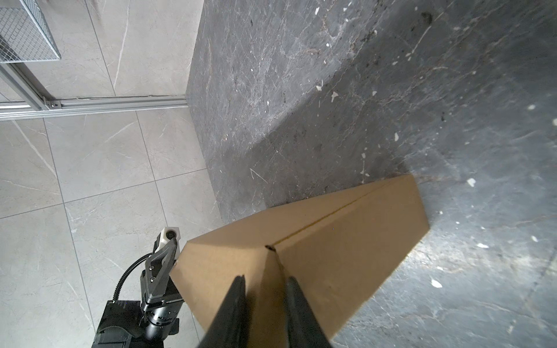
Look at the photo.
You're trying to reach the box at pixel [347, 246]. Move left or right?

Right

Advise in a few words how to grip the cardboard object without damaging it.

Grip gently to avoid crushing it.

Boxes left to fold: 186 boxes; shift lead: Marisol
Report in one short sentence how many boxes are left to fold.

There are 186 boxes left to fold.

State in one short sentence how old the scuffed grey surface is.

I can't tell the surface's age from a photo.

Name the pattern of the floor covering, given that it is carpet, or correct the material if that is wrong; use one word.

Tile

